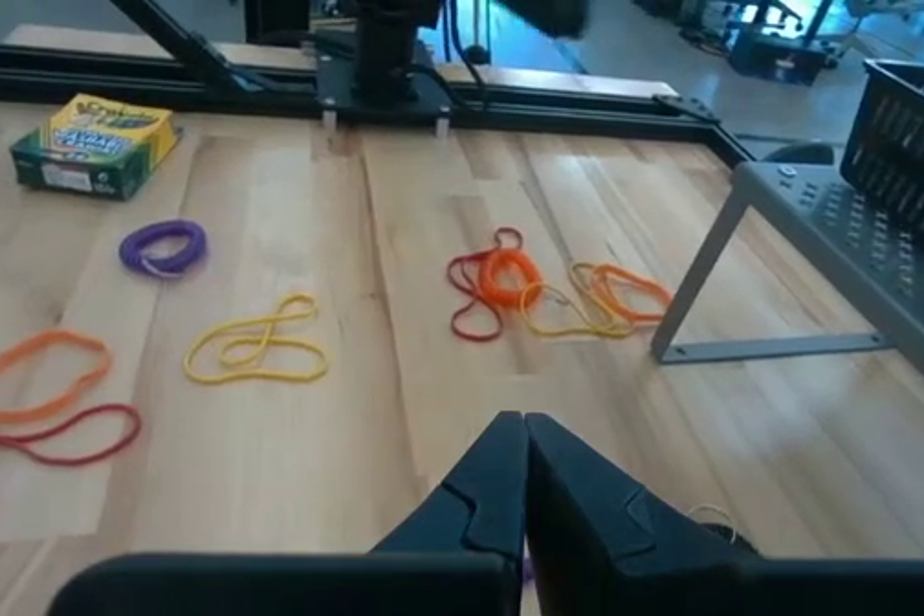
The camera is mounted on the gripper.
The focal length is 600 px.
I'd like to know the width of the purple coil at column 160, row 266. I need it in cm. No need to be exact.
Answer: 5 cm
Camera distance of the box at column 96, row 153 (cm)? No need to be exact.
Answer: 41 cm
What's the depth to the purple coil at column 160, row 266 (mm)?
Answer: 370 mm
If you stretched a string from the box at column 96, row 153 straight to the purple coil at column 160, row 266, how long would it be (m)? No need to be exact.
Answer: 0.12 m
